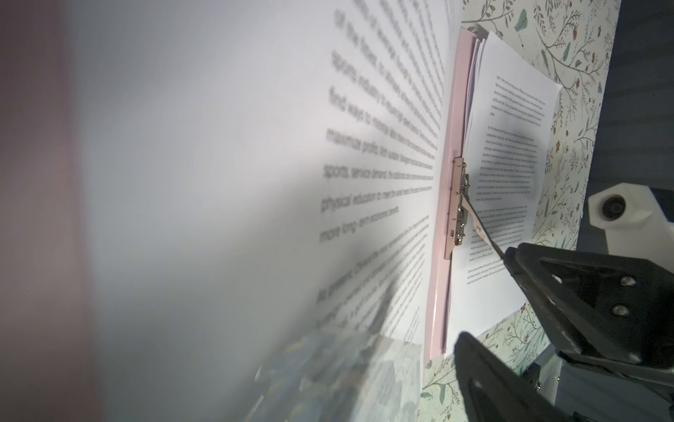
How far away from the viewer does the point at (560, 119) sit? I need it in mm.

366

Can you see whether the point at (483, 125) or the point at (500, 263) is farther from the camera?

point at (500, 263)

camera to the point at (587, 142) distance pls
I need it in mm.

455

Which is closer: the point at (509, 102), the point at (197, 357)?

point at (197, 357)

